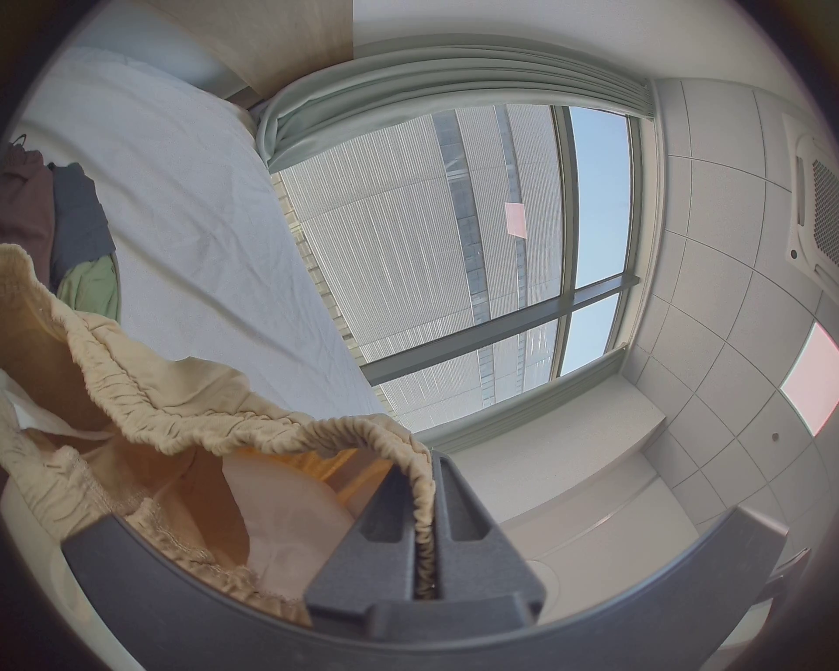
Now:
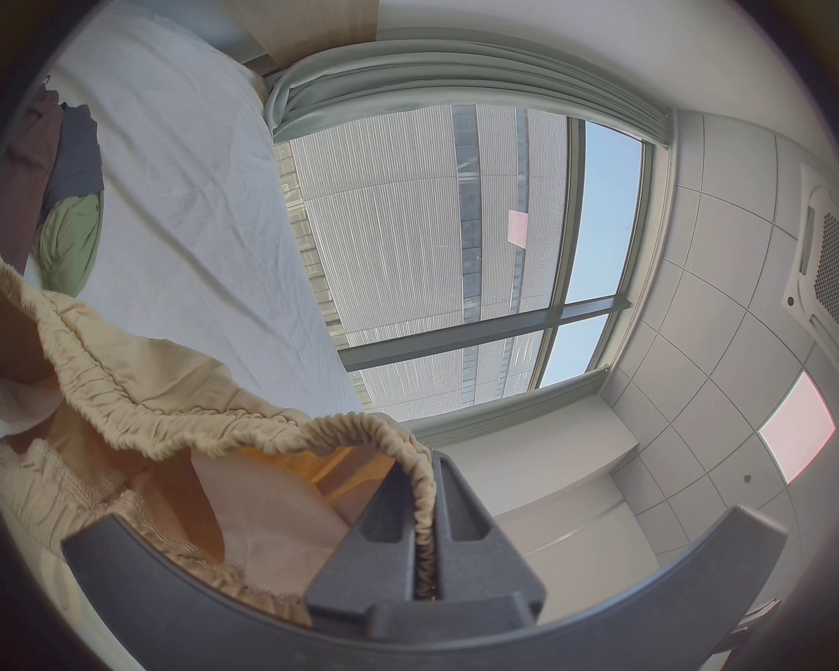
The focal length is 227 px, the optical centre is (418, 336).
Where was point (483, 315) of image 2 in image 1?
[492, 309]
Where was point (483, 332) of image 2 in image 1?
[497, 329]
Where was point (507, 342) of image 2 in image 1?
[521, 334]
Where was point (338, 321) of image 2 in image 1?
[350, 335]
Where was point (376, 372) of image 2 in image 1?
[396, 382]
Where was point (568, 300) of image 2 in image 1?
[578, 285]
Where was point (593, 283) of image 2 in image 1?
[599, 263]
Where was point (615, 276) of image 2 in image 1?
[620, 254]
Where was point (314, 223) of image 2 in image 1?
[313, 242]
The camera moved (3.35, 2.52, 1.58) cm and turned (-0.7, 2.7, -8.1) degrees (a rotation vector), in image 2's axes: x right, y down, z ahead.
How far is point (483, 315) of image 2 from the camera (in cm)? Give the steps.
Match in image 1: (492, 309)
Lens distortion: small
Without the rotation = (492, 309) rotated by (0.7, -2.7, 8.1) degrees = (484, 316)
Disparity in x = 484 - 483 = 1 px, too small to triangulate
Depth ~ 160.0 cm
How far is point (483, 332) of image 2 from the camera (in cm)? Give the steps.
Match in image 1: (497, 329)
Lens distortion: small
Without the rotation = (497, 329) rotated by (0.7, -2.7, 8.1) degrees = (486, 337)
Disparity in y = 337 - 332 = 5 px, too small to triangulate
Depth ~ 156.6 cm
